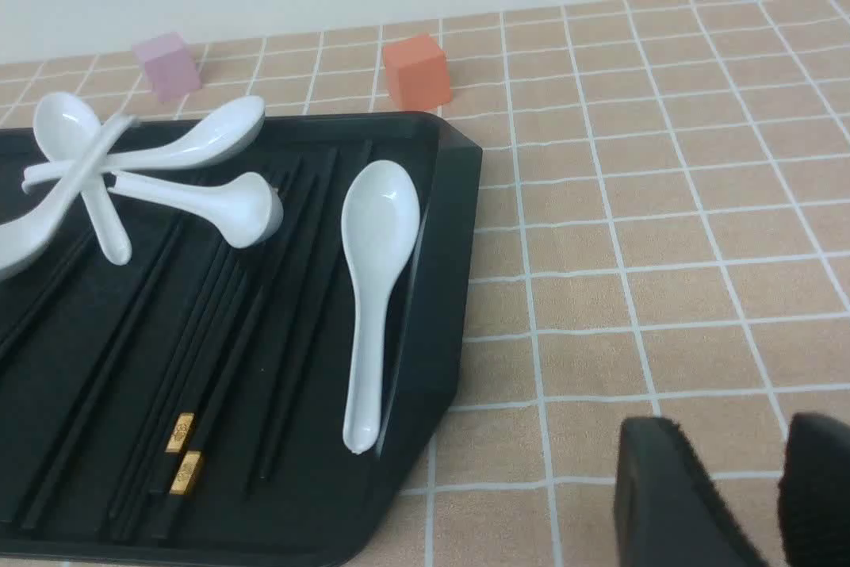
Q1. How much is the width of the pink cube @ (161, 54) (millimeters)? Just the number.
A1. 37

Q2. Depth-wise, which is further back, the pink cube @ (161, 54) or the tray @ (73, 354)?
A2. pink cube

